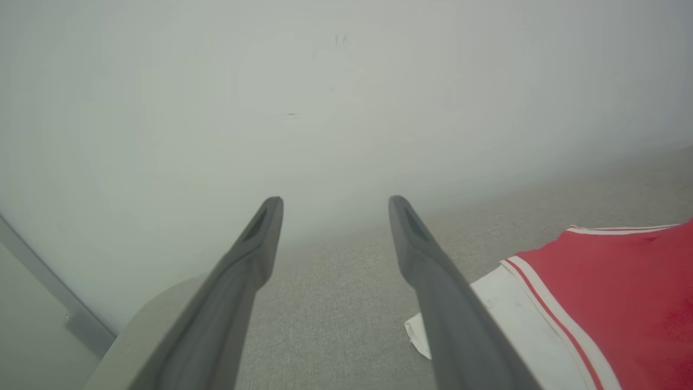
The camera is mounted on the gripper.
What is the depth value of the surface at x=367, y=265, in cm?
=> 32.8 centimetres.
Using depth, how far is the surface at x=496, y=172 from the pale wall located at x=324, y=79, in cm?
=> 37.7 centimetres.
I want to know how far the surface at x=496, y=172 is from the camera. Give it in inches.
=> 20.8 inches.
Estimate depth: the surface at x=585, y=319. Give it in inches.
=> 8.1 inches.
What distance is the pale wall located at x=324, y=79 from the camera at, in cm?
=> 42.2 centimetres.
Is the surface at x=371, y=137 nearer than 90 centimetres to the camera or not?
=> Yes.
